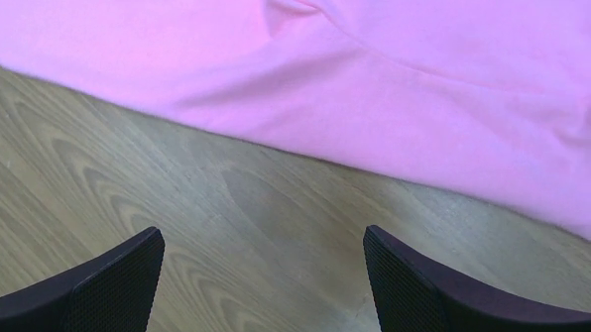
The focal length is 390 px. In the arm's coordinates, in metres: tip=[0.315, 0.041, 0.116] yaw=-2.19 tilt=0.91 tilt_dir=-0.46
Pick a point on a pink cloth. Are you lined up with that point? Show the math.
Pink cloth: pixel (428, 63)
Spot straight below the gripper: (300, 218)
Gap right in the picture ≈ 0.077 m
Gap up in the picture ≈ 0.089 m
Picture right, in the arm's axes = (cos(yaw), sin(yaw)) = (cos(-2.19), sin(-2.19)) = (-0.580, -0.814)
Picture up, in the arm's axes = (-sin(yaw), cos(yaw)) = (0.814, -0.580)
Move = gap right × picture right + gap up × picture up = 0.077 × (-0.580, -0.814) + 0.089 × (0.814, -0.580) = (0.028, -0.114) m
Target = tip + move = (0.315, 0.041) + (0.028, -0.114) = (0.343, -0.073) m
Length of the move = √(0.028² + (-0.114)²) = 0.117 m
Lined up (within 0.02 m)? 0.117 ≥ 0.02, so no
